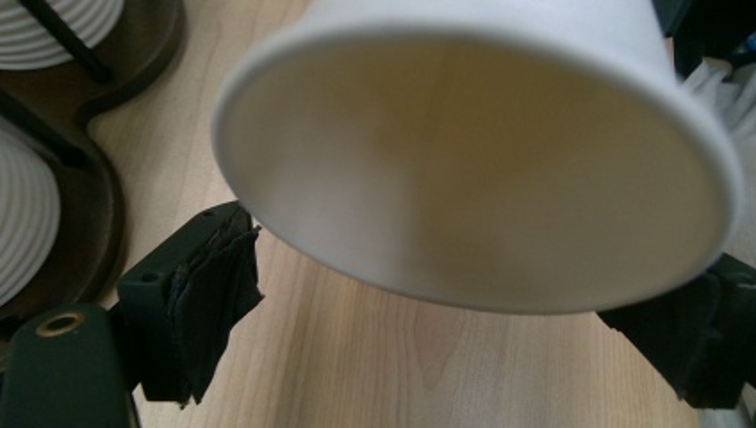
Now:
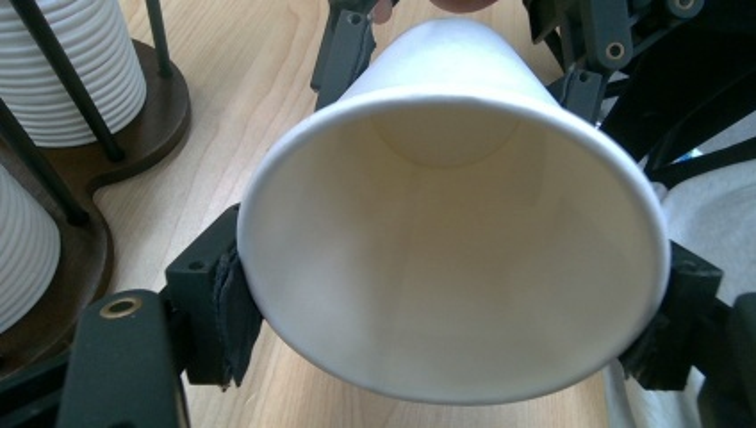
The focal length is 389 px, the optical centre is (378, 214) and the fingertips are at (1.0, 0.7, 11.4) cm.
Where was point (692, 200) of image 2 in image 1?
out of view
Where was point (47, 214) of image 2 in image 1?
[34, 156]
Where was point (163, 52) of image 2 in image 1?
out of view
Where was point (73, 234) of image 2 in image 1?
[72, 177]
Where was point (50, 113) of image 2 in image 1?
[4, 27]
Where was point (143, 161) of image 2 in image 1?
[136, 80]
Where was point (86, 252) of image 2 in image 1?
[89, 197]
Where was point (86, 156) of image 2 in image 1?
[65, 79]
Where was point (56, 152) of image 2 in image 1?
[26, 76]
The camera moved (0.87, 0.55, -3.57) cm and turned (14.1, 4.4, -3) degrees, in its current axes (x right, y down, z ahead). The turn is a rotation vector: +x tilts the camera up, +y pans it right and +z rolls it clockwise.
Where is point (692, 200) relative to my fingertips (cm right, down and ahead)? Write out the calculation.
Same point in image 1: out of view, so can't triangulate
Depth by eye ≈ 24.8 cm
Right of the camera ≈ 20.3 cm
Down from the camera ≈ -0.9 cm
From the fingertips = (right, down, depth) - fingertips = (20.3, -0.9, 24.8) - (1.0, 0.7, 11.4) = (19.3, -1.6, 13.4) cm
Between the fingers? no
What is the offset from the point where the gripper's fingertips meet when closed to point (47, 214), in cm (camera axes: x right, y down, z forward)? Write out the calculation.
Same point in image 1: (34, 156)
Lens distortion: small
Without the rotation = (34, 156) rotated by (-14.1, -4.4, 3) degrees = (-17, 232)
Shift in x = -17 - 47 = -64 px
Pixels from centre = -17 - 378 = -395 px
Depth = (focal length × move right - pixels from centre × move ahead) / shift = (389 × 0.87 - (-395) × (-3.57)) / (-64) = (338.43 - 1410.15) / (-64) = -1071.72 / (-64) = 16.7 cm
Right of the camera ≈ -14.4 cm
Down from the camera ≈ 0.0 cm
From the fingertips = (right, down, depth) - fingertips = (-14.4, 0.0, 16.7) - (1.0, 0.7, 11.4) = (-15.4, -0.7, 5.3) cm
Between the fingers? no
